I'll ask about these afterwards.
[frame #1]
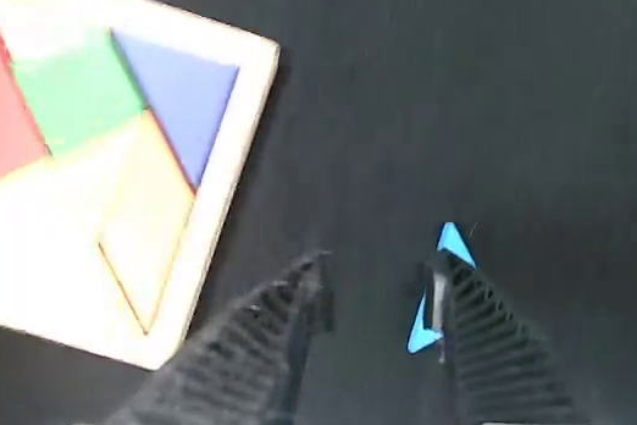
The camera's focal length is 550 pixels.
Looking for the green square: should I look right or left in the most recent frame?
Left
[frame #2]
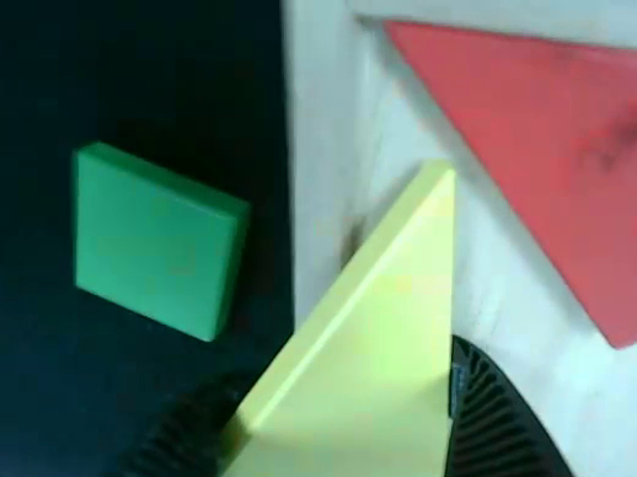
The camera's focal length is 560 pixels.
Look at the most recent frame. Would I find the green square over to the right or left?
Left
